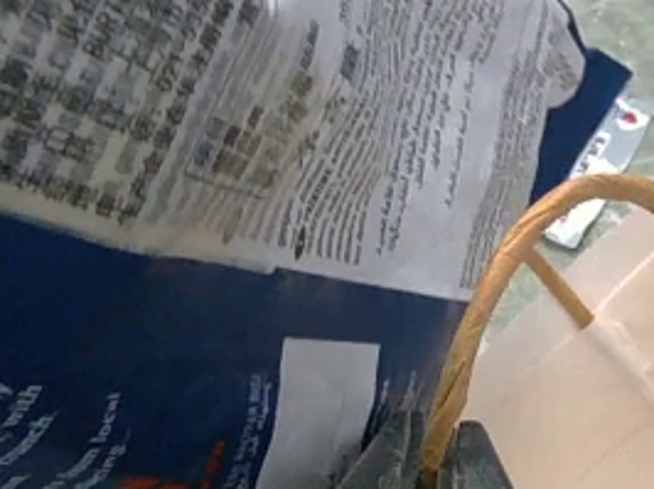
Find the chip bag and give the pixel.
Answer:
(45, 106)

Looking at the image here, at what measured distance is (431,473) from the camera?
0.433 ft

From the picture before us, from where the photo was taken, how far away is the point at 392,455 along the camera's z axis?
0.129 m

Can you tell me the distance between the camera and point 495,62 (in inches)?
6.56

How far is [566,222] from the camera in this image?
1.495ft
